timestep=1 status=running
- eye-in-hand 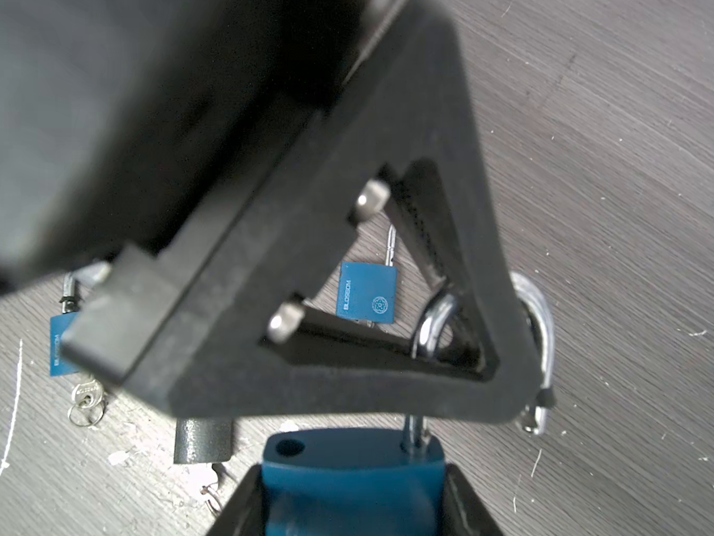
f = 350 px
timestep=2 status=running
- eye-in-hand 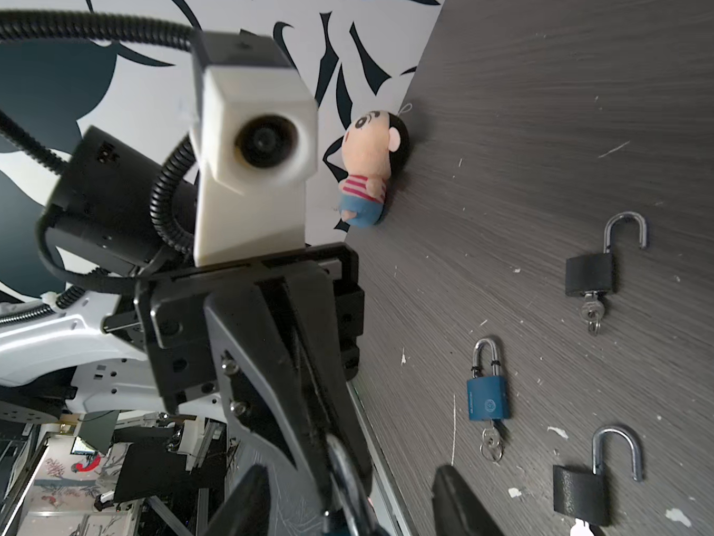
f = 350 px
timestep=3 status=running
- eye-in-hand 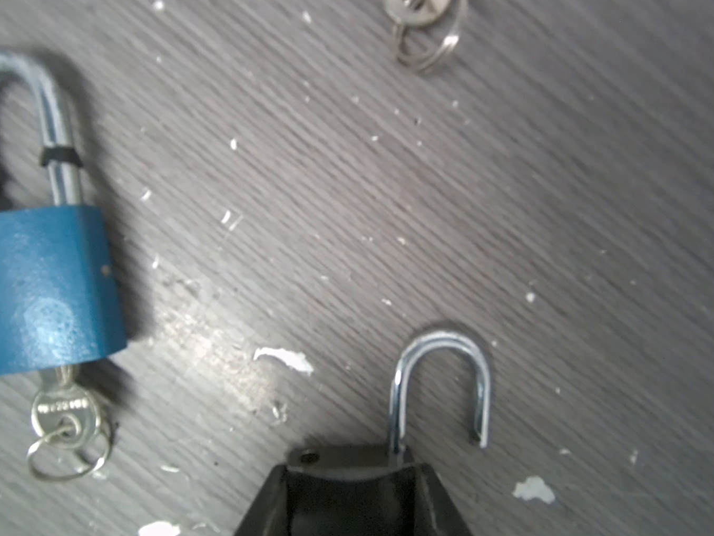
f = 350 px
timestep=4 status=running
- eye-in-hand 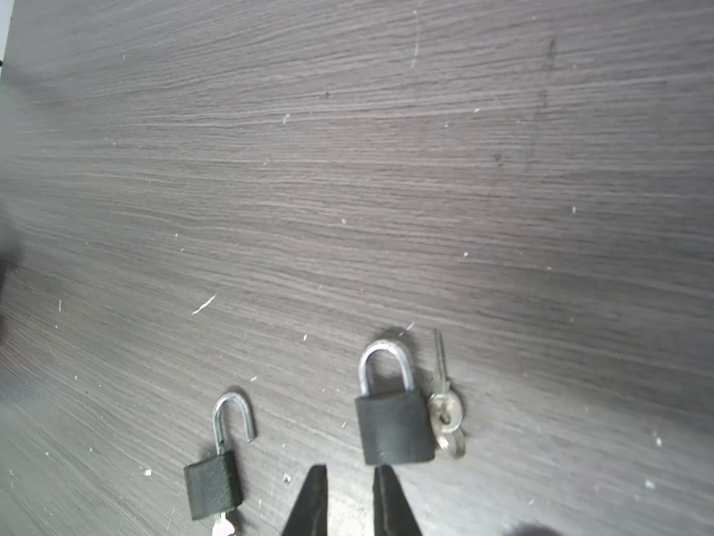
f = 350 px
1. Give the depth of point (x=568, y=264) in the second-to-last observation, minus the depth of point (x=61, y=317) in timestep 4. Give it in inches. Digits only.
-8.8
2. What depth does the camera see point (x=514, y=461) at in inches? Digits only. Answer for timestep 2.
11.4
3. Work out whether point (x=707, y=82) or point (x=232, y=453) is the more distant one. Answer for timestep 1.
point (x=707, y=82)
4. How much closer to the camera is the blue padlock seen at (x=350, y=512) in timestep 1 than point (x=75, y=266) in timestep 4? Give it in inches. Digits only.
9.2
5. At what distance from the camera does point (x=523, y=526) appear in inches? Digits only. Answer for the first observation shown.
8.1
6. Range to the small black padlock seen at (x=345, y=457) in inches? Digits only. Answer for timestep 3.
3.5
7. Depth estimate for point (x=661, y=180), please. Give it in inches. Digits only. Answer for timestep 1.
10.2
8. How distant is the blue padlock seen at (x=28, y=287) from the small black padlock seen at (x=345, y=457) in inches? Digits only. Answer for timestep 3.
3.3
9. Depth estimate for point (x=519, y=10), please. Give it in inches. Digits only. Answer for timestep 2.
17.5
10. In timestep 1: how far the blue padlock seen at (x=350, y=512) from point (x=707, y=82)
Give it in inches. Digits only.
15.0
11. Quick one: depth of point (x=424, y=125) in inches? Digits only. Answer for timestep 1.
2.0
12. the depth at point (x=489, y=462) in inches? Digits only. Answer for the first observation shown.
8.4
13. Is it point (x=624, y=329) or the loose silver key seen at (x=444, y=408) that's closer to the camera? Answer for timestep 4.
point (x=624, y=329)
